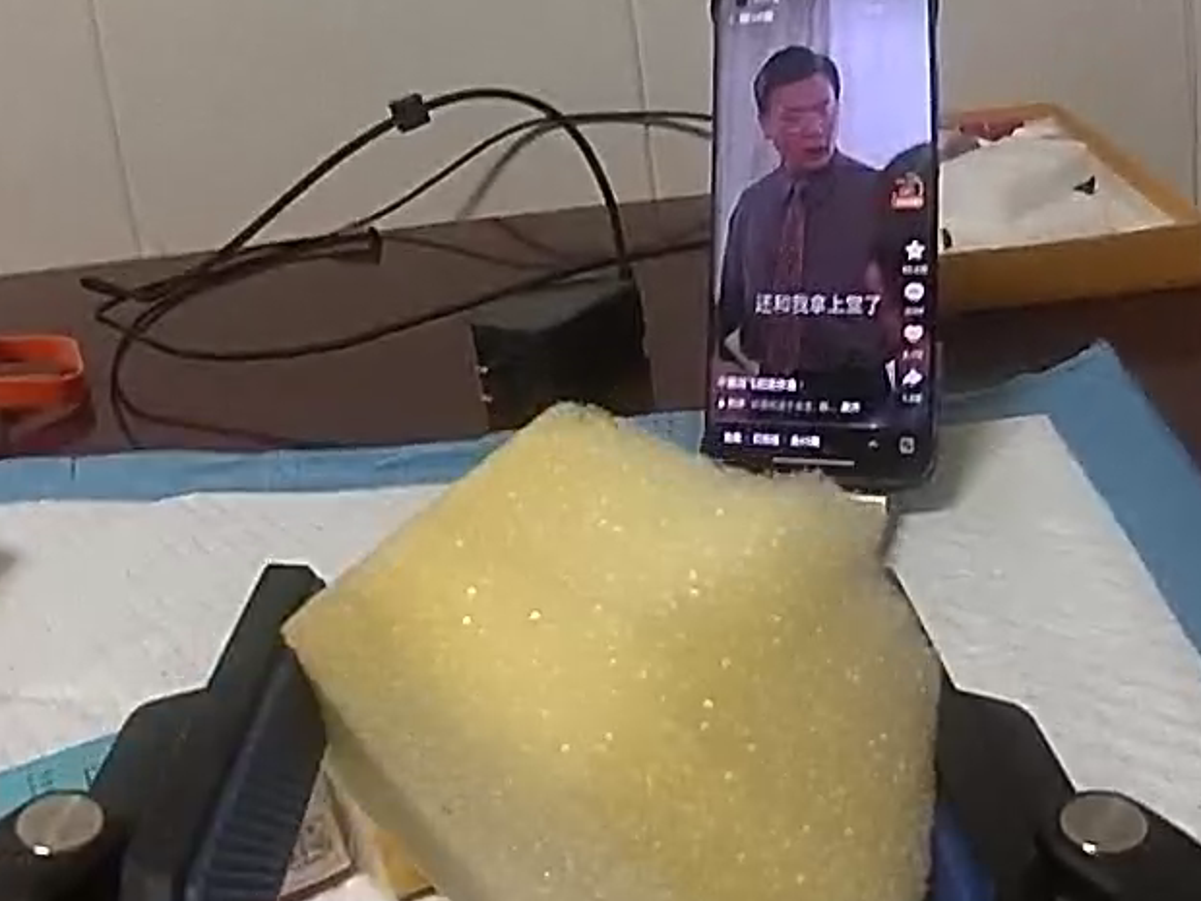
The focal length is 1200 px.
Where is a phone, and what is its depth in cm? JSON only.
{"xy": [830, 61], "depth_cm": 36.3}
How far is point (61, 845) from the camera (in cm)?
7.1
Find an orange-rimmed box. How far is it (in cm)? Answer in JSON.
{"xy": [1151, 254], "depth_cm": 48.4}
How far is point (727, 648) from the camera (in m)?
0.089
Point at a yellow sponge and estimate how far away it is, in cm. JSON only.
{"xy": [636, 690], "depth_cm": 8.6}
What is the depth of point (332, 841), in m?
0.241
